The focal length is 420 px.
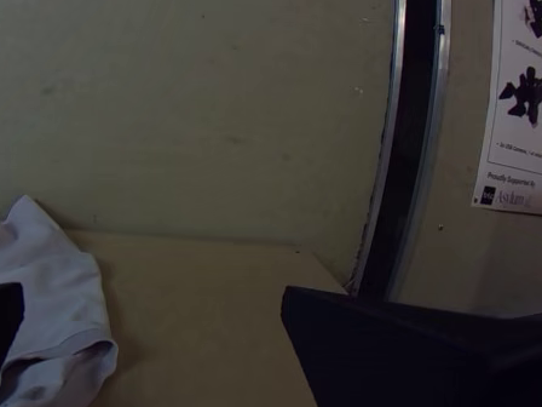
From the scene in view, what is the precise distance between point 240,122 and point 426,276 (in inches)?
17.18

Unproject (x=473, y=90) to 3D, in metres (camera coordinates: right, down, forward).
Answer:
(0.365, -0.185, 0.647)

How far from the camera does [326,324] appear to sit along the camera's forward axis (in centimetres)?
9.1

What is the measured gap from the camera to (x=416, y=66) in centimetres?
61.1

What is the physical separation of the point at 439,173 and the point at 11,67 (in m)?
0.673

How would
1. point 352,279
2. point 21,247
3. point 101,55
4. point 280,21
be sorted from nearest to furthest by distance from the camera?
point 21,247, point 101,55, point 280,21, point 352,279

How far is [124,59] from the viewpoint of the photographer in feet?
1.614

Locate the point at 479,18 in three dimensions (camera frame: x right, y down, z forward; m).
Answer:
(0.390, -0.306, 0.617)

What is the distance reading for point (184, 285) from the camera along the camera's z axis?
1.416 ft

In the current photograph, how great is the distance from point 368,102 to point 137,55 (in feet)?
1.117

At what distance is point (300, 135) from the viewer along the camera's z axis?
58.8cm

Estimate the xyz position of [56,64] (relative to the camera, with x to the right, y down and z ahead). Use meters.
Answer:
(-0.271, -0.184, 0.467)

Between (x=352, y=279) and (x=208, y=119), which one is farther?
(x=352, y=279)

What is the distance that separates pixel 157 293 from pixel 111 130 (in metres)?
0.237

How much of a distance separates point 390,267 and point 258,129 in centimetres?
33.0

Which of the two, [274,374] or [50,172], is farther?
[50,172]

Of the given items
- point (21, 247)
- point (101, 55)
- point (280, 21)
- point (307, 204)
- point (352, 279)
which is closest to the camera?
point (21, 247)

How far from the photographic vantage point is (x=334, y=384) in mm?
85

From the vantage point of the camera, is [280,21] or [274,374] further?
[280,21]

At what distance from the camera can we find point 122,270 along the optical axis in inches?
17.02

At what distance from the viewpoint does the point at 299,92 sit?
1.874ft

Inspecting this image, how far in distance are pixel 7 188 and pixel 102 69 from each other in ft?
0.693

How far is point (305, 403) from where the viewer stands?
287mm
